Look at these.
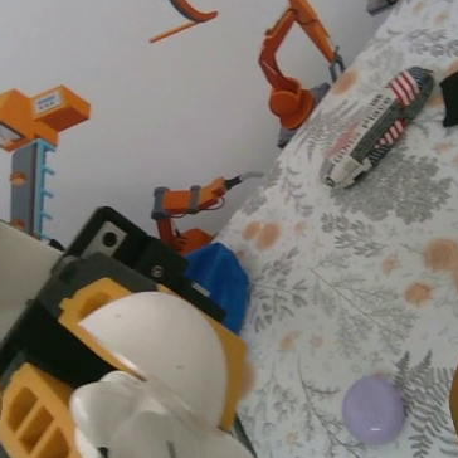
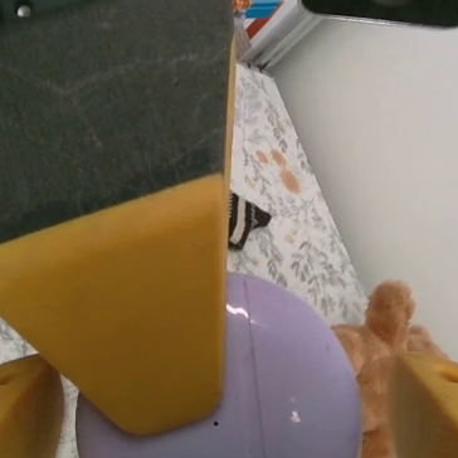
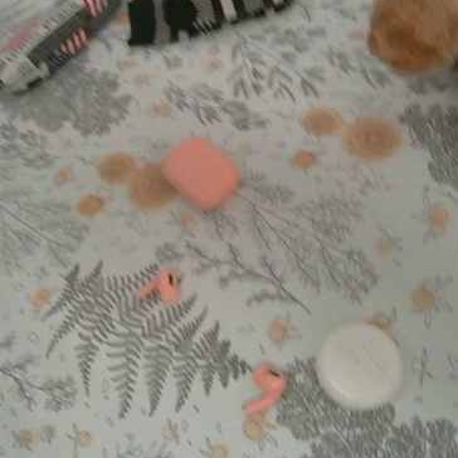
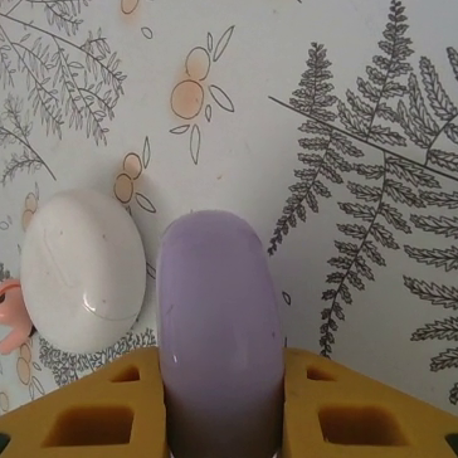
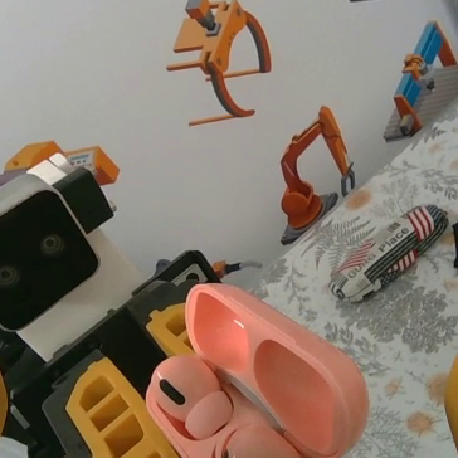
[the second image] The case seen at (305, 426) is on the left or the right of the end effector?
right
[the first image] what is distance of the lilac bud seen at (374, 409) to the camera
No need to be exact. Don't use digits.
thirty-seven centimetres
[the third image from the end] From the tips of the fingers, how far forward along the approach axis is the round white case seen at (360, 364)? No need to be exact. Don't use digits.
fourteen centimetres
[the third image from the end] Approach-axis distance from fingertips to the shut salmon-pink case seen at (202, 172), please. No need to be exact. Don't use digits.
twenty-seven centimetres
